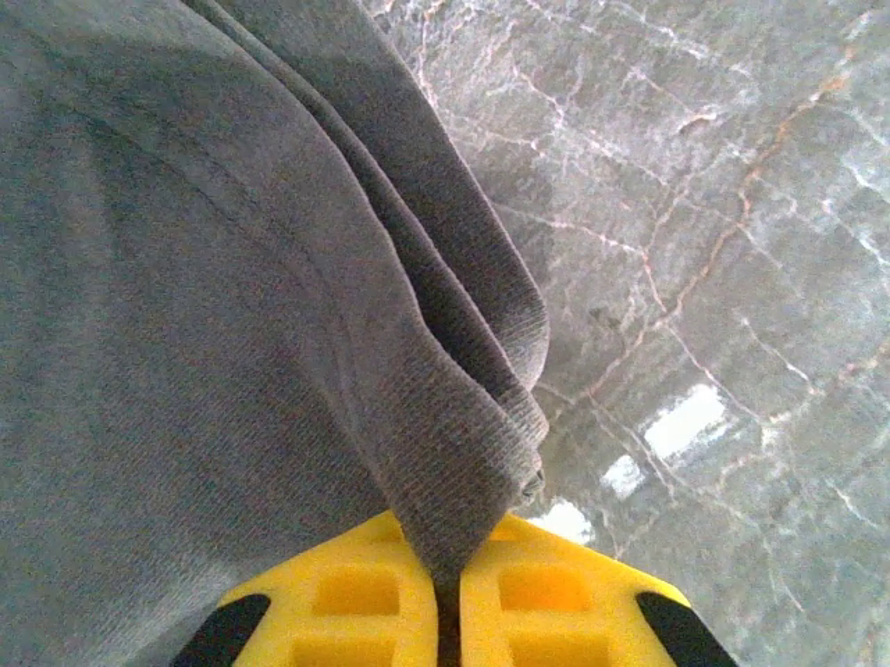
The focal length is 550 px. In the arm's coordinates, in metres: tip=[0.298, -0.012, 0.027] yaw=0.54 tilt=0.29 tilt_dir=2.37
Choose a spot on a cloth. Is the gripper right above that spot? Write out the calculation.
Cloth: at (273, 323)
Spot straight below the gripper: (457, 499)
Gap right in the image ≈ -0.033 m
Gap up in the image ≈ 0.035 m
Image right, in the arm's axes = (cos(yaw), sin(yaw)) = (cos(0.54), sin(0.54)) = (0.858, 0.514)
Image up, in the arm's axes = (-sin(yaw), cos(yaw)) = (-0.514, 0.858)
Move = gap right × image right + gap up × image up = -0.033 × (0.858, 0.514) + 0.035 × (-0.514, 0.858) = (-0.046, 0.013) m
Goal = tip + move = (0.298, -0.012) + (-0.046, 0.013) = (0.252, 0.001) m
Length of the move = √((-0.046)² + 0.013²) = 0.048 m
Lined up (within 0.02 m)? 0.048 ≥ 0.02, so no
